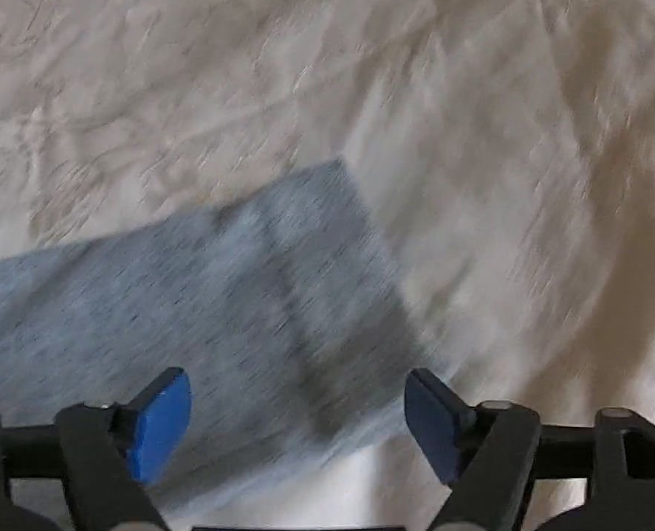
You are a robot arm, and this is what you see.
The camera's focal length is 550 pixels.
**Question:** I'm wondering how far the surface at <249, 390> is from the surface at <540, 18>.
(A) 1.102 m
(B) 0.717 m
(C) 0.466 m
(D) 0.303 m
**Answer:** D

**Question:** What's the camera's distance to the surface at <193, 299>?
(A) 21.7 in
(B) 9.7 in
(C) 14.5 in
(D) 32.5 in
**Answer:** B

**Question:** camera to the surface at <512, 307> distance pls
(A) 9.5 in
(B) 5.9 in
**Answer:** A

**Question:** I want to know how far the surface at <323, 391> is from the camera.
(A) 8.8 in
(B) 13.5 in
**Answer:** A

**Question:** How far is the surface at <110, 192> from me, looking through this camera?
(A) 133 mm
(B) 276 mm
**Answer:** B

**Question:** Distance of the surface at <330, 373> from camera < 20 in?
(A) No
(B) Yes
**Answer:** B

